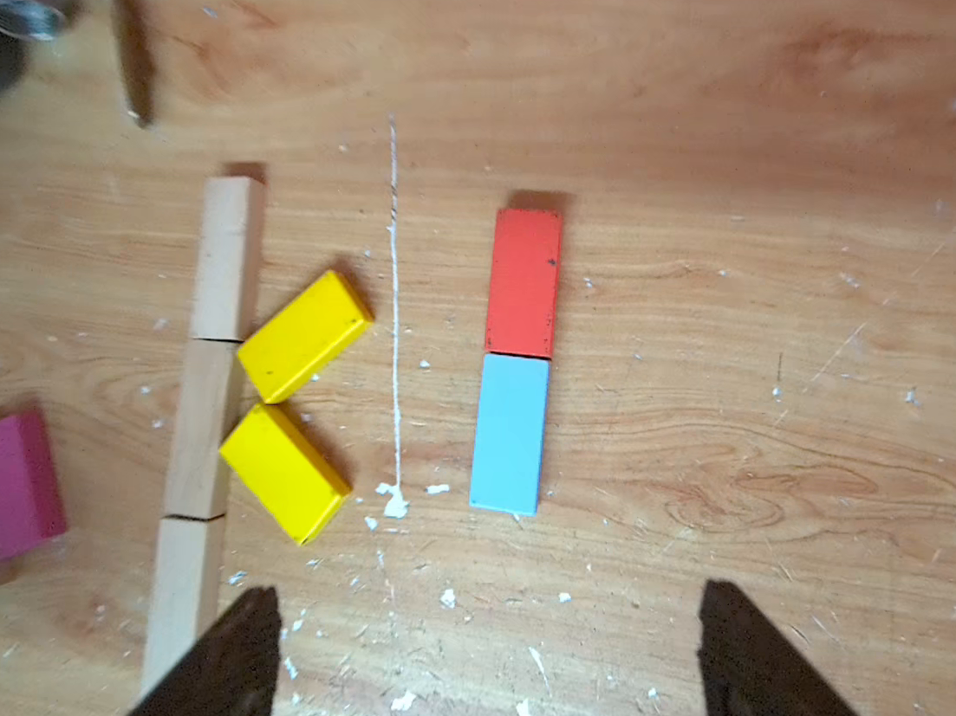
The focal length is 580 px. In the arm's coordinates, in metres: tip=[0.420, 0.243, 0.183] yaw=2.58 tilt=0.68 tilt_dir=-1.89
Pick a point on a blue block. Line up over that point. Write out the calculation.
Blue block: pixel (517, 376)
Spot straight below the gripper: (565, 488)
Error right in the image ≈ -0.019 m
Error up in the image ≈ 0.045 m
Image right, in the arm's axes = (cos(yaw), sin(yaw)) = (cos(2.58), sin(2.58)) = (-0.846, 0.533)
Image up, in the arm's axes = (-sin(yaw), cos(yaw)) = (-0.533, -0.846)
Move = error right · image right + error up · image up = -0.019 · (-0.846, 0.533) + 0.045 · (-0.533, -0.846) = (-0.008, -0.048) m
Goal = tip + move = (0.420, 0.243) + (-0.008, -0.048) = (0.412, 0.195) m
Distance to move = √((-0.008)² + (-0.048)²) = 0.049 m
Lined up before moving (within 0.02 m)? 0.049 ≥ 0.02, so no
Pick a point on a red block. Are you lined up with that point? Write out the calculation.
Red block: pixel (529, 228)
Spot straight below the gripper: (565, 488)
Error right in the image ≈ -0.014 m
Error up in the image ≈ 0.107 m
Image right, in the arm's axes = (cos(yaw), sin(yaw)) = (cos(2.58), sin(2.58)) = (-0.846, 0.533)
Image up, in the arm's axes = (-sin(yaw), cos(yaw)) = (-0.533, -0.846)
Move = error right · image right + error up · image up = -0.014 · (-0.846, 0.533) + 0.107 · (-0.533, -0.846) = (-0.045, -0.098) m
Goal = tip + move = (0.420, 0.243) + (-0.045, -0.098) = (0.375, 0.145) m
Distance to move = √((-0.045)² + (-0.098)²) = 0.108 m
Lined up (within 0.02 m)? 0.108 ≥ 0.02, so no
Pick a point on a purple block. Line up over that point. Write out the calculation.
Purple block: pixel (20, 499)
Spot straight below the gripper: (565, 488)
Error right in the image ≈ -0.267 m
Error up in the image ≈ -0.011 m
Image right, in the arm's axes = (cos(yaw), sin(yaw)) = (cos(2.58), sin(2.58)) = (-0.846, 0.533)
Image up, in the arm's axes = (-sin(yaw), cos(yaw)) = (-0.533, -0.846)
Move = error right · image right + error up · image up = -0.267 · (-0.846, 0.533) + (-0.011) · (-0.533, -0.846) = (0.232, -0.133) m
Goal = tip + move = (0.420, 0.243) + (0.232, -0.133) = (0.652, 0.110) m
Distance to move = √(0.232² + (-0.133)²) = 0.267 m
Lined up before moving (within 0.02 m)? 0.267 ≥ 0.02, so no
